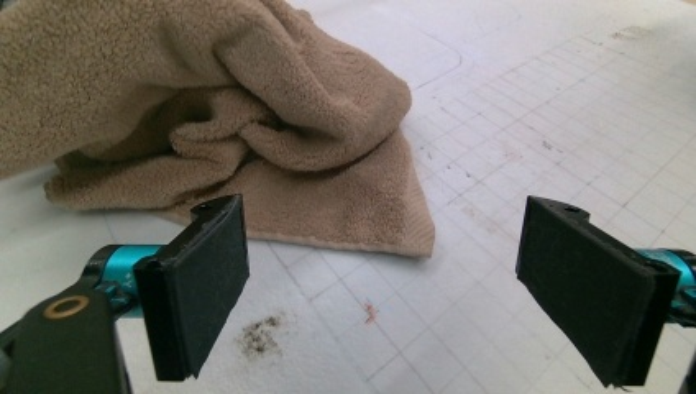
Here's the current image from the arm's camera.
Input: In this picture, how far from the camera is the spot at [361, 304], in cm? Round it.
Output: 19 centimetres from the camera.
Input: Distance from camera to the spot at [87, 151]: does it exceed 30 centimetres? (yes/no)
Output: No.
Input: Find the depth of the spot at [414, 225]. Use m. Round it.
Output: I'd say 0.21 metres.
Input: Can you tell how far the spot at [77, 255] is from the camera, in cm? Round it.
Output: Estimated at 20 centimetres.
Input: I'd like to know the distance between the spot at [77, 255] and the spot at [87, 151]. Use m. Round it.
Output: 0.06 metres or so.
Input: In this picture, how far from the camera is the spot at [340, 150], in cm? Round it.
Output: 22 centimetres.
